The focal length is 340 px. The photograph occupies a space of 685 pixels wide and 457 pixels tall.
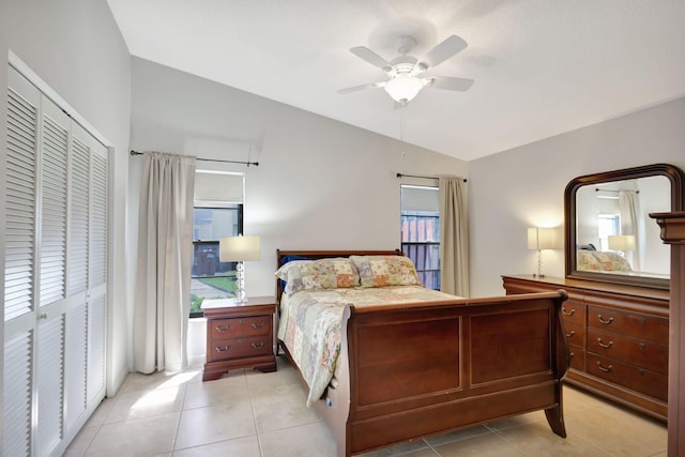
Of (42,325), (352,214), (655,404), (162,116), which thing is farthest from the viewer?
(352,214)

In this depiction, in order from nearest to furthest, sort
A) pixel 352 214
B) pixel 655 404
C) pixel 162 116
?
pixel 655 404
pixel 162 116
pixel 352 214

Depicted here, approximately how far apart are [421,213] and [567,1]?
296 centimetres

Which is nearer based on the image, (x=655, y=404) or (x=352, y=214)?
(x=655, y=404)

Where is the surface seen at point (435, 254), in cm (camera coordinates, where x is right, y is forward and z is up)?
(130, 474, -36)

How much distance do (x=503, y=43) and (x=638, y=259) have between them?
2.18 metres

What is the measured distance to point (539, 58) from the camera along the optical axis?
2447 millimetres

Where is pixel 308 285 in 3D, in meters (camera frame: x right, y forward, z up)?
(-0.34, 3.38, -0.57)

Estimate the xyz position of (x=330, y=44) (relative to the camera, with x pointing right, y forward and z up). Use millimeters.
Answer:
(-95, 2625, 1426)

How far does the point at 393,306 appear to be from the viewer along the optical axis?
190cm

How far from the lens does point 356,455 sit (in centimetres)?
198

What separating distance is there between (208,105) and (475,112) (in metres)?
2.82

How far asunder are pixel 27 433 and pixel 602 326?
12.5ft

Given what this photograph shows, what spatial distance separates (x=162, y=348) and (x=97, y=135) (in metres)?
2.05

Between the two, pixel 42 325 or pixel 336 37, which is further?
pixel 336 37

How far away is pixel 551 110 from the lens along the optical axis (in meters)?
3.12

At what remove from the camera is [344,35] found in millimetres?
2496

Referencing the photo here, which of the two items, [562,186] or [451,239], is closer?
[562,186]

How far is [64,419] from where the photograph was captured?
2.05m

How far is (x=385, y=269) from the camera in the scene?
376cm

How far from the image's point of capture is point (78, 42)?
7.05 ft

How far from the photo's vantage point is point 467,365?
6.83 feet

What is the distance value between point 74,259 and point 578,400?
12.7ft
